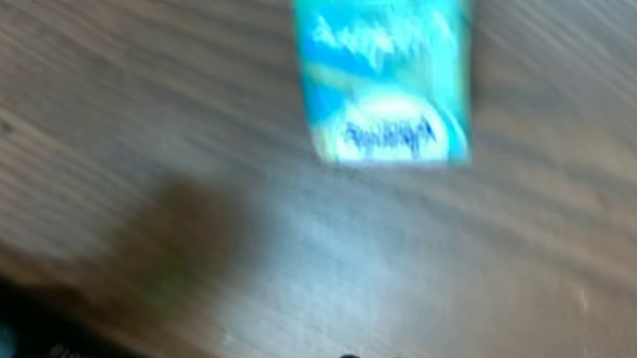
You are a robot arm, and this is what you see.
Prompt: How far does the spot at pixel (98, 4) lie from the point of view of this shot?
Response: 20.2 cm

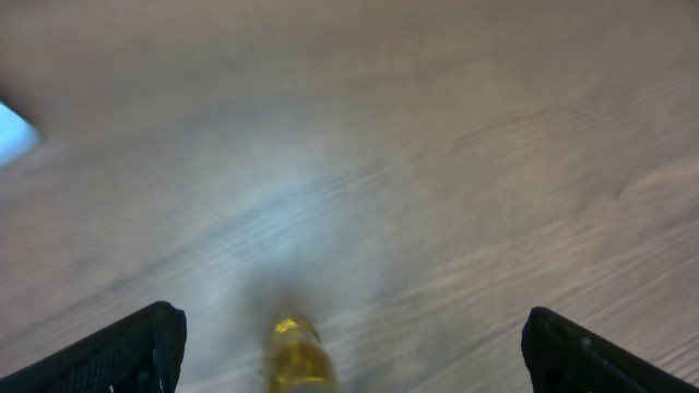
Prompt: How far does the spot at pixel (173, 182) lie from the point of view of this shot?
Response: 31.3 cm

